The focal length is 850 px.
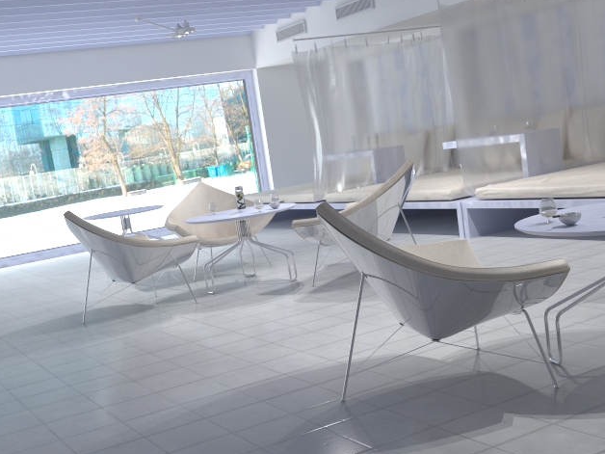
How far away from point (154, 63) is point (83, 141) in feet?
6.65

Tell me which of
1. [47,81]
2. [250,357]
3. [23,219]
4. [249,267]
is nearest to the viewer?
[250,357]

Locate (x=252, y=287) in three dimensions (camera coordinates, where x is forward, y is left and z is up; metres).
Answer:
(6.10, 0.36, -0.44)

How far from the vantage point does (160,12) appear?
28.6ft

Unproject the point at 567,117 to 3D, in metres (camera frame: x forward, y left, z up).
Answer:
(7.58, -2.29, 0.94)

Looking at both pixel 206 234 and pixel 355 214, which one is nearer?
pixel 355 214

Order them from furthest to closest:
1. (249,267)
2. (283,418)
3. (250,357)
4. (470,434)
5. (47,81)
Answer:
(47,81), (249,267), (250,357), (283,418), (470,434)

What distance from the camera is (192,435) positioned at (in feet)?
10.1

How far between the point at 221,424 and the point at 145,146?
9.99 metres

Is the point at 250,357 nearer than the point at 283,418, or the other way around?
the point at 283,418

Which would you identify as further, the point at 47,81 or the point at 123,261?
the point at 47,81

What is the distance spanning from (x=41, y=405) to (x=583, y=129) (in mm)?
5563

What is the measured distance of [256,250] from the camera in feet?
27.0

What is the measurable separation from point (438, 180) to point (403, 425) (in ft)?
17.9

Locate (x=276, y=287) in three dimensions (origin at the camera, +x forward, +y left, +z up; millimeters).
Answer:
(5951, 179, -424)

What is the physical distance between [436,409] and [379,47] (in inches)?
267

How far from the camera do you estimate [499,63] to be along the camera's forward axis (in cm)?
716

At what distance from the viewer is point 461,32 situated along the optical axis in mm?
6940

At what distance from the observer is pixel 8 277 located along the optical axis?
29.7ft

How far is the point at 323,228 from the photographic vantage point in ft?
18.4

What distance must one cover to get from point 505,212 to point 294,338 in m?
3.35

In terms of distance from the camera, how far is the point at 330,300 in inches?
206

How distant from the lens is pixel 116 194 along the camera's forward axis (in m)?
12.5
